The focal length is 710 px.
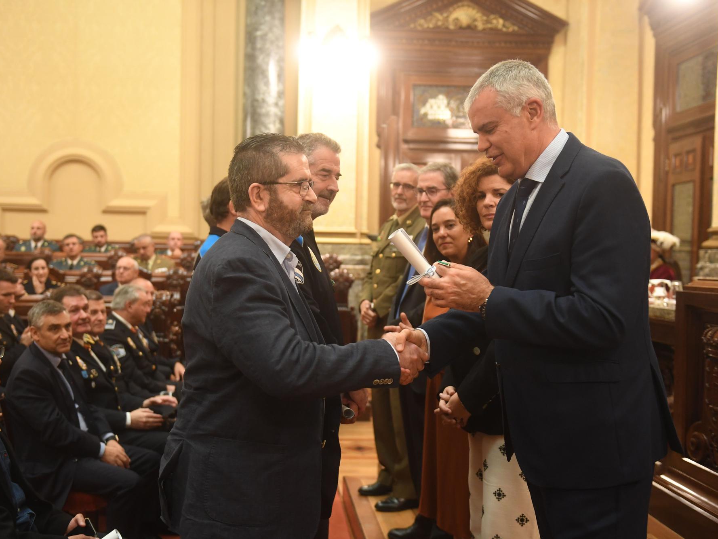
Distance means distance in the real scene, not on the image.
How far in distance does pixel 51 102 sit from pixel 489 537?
9116 millimetres

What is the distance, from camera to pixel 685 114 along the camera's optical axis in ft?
24.2

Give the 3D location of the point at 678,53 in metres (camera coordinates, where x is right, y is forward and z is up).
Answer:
(3.33, 7.51, 2.25)

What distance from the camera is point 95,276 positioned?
22.9 feet

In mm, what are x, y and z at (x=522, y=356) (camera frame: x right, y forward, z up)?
(385, 1690, -204)

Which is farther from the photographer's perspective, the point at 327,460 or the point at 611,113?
the point at 611,113

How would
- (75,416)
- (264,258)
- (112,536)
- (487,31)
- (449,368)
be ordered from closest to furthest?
(264,258)
(112,536)
(449,368)
(75,416)
(487,31)

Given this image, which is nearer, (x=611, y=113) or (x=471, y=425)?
(x=471, y=425)

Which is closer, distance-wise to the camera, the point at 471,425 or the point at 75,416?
the point at 471,425

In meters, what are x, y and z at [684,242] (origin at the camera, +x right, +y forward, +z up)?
(3.35, 7.42, 0.27)

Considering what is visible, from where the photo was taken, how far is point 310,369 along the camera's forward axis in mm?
1531

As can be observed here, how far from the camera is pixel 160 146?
9604 millimetres

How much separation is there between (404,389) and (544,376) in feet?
6.16

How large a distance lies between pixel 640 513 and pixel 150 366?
360cm

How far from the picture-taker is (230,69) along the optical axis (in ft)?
31.4

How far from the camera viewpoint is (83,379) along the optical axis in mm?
3541

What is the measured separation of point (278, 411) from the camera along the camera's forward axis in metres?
1.62

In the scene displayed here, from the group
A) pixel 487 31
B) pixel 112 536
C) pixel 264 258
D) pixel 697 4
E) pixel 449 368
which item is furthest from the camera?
pixel 487 31

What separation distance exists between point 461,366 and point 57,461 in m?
1.83

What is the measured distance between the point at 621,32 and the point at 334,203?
151 inches

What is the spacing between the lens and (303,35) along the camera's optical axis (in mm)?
7395

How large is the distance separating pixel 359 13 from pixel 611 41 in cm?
287

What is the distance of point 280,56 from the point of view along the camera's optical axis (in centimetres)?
888
